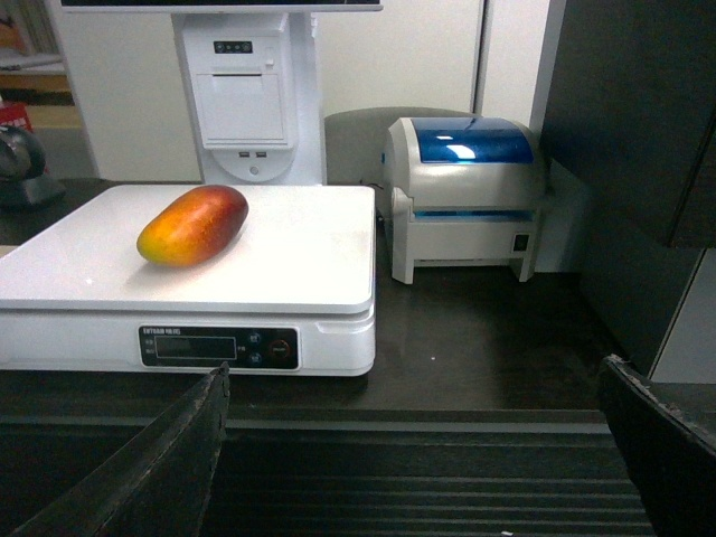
closer one (pixel 232,135, pixel 171,224) = pixel 171,224
viewer distance to the mango = 0.385 m
depth to pixel 614,50 = 0.344 m
